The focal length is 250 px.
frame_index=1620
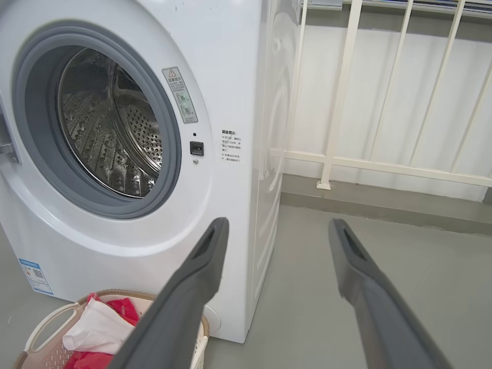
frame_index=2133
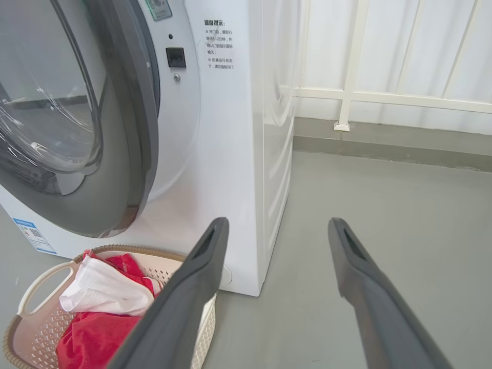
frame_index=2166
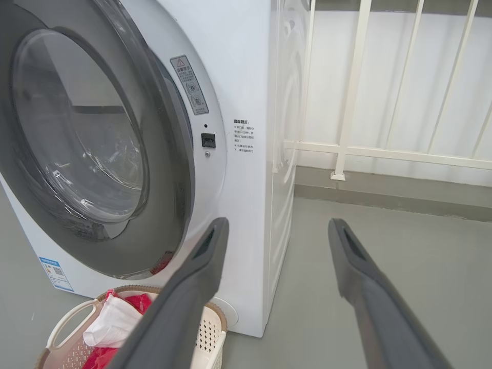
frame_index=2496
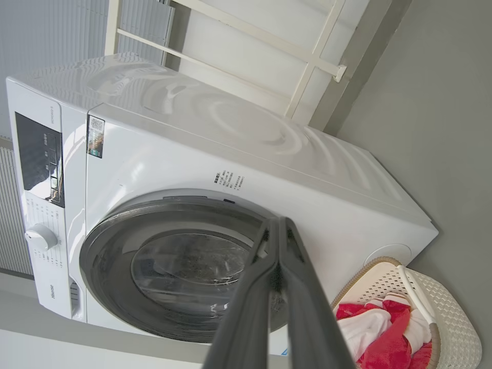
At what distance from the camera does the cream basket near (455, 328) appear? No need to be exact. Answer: ~33 cm
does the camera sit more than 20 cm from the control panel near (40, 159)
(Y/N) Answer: Y
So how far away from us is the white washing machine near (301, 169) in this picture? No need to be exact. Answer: ~53 cm
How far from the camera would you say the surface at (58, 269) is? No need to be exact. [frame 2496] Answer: ~57 cm
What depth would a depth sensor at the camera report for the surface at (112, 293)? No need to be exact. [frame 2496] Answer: ~57 cm
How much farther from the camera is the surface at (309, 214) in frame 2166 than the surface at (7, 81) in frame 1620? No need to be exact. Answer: 64 cm
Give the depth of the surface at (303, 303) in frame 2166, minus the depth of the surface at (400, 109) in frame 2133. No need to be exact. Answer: -55 cm
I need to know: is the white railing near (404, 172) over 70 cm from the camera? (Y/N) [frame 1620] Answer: Y
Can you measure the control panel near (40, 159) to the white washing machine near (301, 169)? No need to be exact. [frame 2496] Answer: ~48 cm
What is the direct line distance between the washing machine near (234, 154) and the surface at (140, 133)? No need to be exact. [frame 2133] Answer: ~13 cm
